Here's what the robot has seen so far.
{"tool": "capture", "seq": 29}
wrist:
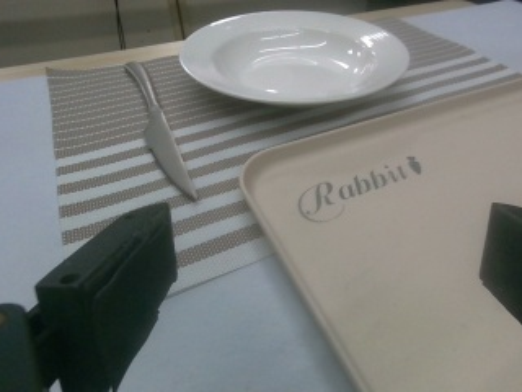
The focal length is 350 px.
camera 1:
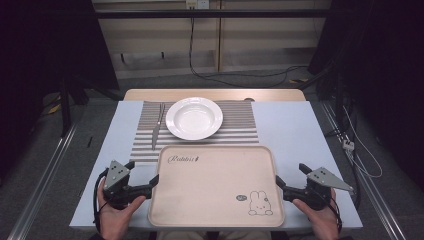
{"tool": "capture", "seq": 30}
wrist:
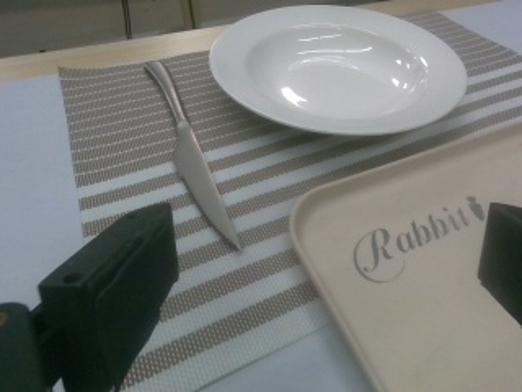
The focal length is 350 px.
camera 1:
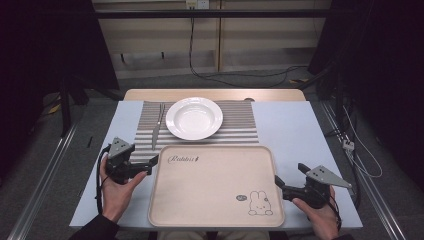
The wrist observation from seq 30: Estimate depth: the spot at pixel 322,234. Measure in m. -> 0.205 m
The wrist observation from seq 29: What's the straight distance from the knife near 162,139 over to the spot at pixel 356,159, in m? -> 0.146 m
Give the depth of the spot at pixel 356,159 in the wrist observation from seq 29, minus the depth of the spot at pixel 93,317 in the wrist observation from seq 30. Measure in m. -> 0.189 m
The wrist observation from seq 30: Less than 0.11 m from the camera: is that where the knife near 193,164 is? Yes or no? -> No
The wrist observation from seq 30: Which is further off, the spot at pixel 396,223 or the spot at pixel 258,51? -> The spot at pixel 258,51
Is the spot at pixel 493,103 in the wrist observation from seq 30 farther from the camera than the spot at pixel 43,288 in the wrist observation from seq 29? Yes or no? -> Yes
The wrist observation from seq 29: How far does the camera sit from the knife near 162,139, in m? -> 0.275 m
